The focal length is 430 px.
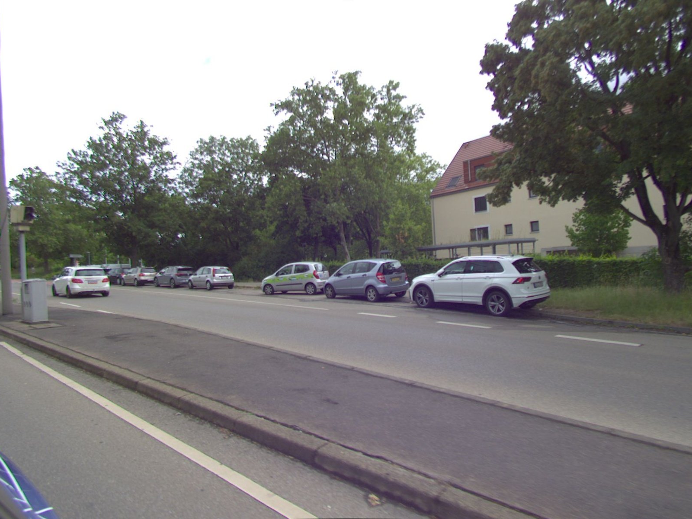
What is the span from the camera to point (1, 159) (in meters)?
12.5

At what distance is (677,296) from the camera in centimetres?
1205

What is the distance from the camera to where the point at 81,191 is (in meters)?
41.3

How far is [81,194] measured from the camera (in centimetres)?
3992

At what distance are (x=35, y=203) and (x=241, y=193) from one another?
45447 mm

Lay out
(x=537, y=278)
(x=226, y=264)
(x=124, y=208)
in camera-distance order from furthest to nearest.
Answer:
1. (x=226, y=264)
2. (x=124, y=208)
3. (x=537, y=278)

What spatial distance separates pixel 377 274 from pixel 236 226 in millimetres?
31685

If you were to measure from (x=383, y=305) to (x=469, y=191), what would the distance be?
27.3m

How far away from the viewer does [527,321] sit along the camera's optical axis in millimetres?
11852

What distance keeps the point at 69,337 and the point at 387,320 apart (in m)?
7.48

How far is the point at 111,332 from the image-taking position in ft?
31.2

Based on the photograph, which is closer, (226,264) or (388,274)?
(388,274)

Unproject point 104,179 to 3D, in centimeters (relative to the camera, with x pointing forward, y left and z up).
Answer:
(3817, 2127, 686)

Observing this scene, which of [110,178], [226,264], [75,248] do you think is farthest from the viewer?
[75,248]

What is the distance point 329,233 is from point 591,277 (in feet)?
94.6

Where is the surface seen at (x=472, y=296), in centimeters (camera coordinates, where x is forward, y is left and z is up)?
(1269, -375, -106)

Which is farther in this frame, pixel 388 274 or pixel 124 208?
pixel 124 208

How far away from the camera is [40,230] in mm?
67251

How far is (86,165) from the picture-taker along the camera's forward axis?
128 ft

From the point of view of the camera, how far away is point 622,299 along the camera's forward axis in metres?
12.5

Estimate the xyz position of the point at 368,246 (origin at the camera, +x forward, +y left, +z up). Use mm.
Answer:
(66254, -3460, 2006)

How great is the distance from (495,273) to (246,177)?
41495 mm

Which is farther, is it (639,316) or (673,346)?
(639,316)
